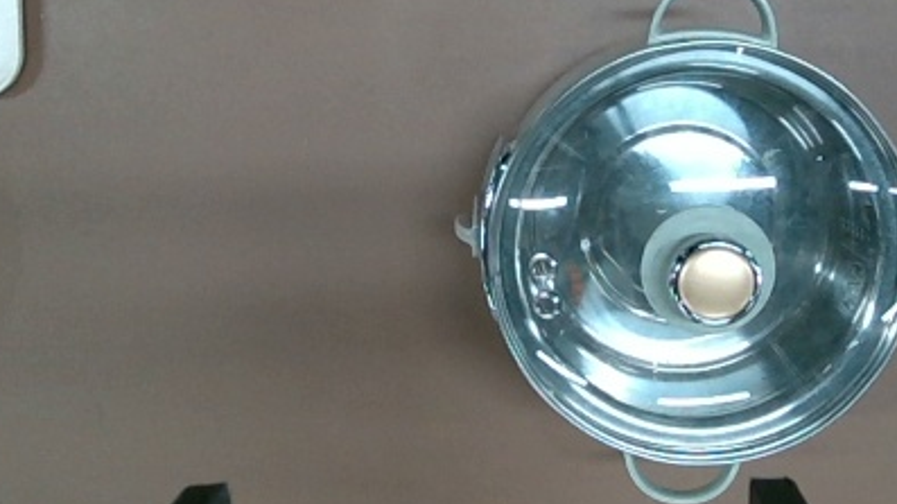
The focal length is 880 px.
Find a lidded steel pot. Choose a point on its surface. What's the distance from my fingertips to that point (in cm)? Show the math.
Where the fingertips would meet: at (492, 496), depth: about 16.4 cm
Lidded steel pot: at (710, 272), depth: about 43.5 cm
Ahead = object depth - fingertip depth = 43.5 - 16.4 = 27.1 cm
Right of the fingertips: about 9.0 cm
Down from the fingertips: about -1.3 cm
Total distance = sqrt(ahead^2 + right^2 + down^2) = sqrt(27.1^2 + 9.0^2 + (-1.3)^2) = 28.6 cm
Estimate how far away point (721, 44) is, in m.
0.47
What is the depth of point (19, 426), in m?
0.65
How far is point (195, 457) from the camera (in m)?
0.65
